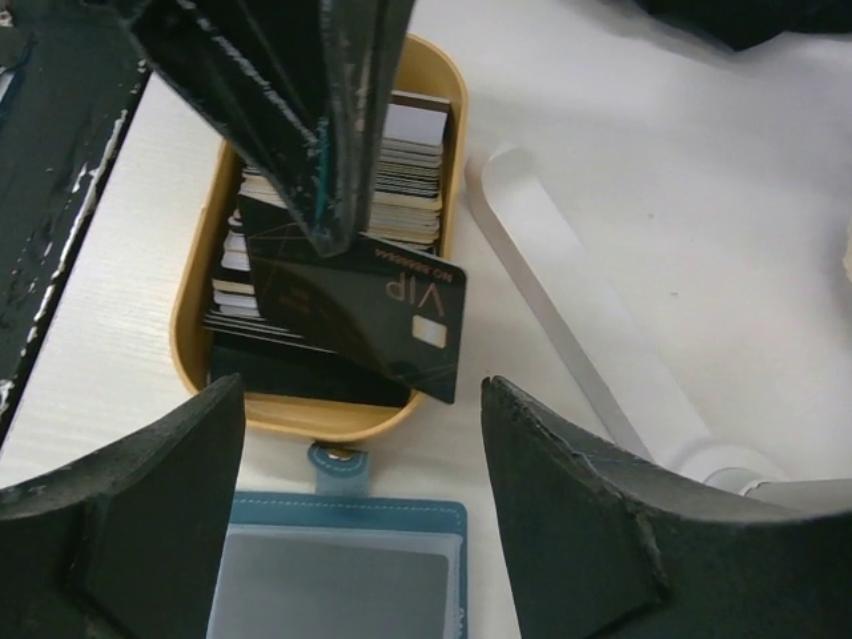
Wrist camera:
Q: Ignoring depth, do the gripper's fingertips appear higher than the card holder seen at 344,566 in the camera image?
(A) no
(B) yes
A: B
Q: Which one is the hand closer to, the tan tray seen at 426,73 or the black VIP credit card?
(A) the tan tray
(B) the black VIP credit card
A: B
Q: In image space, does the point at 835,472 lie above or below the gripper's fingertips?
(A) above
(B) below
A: B
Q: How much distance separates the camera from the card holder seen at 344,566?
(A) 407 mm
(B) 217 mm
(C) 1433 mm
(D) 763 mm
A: B
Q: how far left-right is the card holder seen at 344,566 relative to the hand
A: Left: 7 mm
